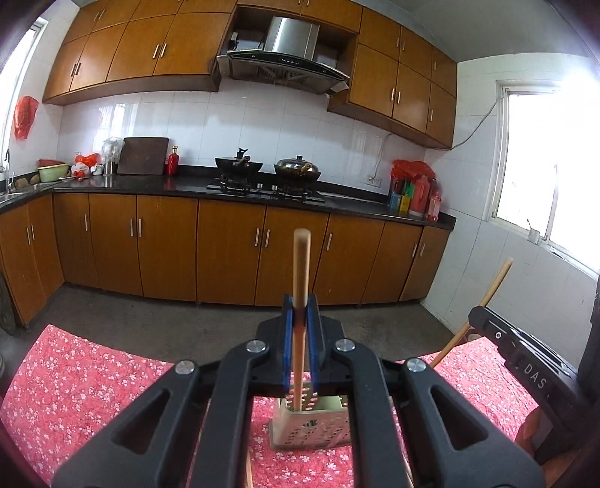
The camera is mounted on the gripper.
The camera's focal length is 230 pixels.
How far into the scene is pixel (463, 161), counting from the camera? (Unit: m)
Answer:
Approximately 1.563 m.
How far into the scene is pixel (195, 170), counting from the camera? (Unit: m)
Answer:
Approximately 1.582 m.
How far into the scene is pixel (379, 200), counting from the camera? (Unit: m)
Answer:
Approximately 2.070 m.
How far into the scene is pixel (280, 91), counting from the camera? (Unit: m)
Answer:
Approximately 1.539 m.
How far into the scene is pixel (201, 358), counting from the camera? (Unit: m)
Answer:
Approximately 1.024 m.
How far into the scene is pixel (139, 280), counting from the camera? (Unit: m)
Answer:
Approximately 1.223 m.
